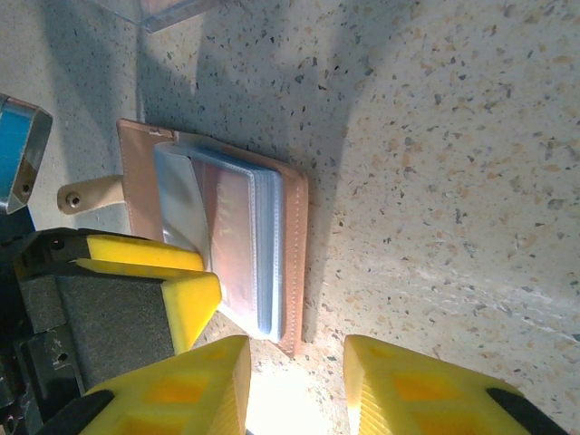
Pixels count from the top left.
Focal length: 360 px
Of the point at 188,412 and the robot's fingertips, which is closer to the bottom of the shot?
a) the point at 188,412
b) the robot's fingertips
a
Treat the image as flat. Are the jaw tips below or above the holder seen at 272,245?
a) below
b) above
a
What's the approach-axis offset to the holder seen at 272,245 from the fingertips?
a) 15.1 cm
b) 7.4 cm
b
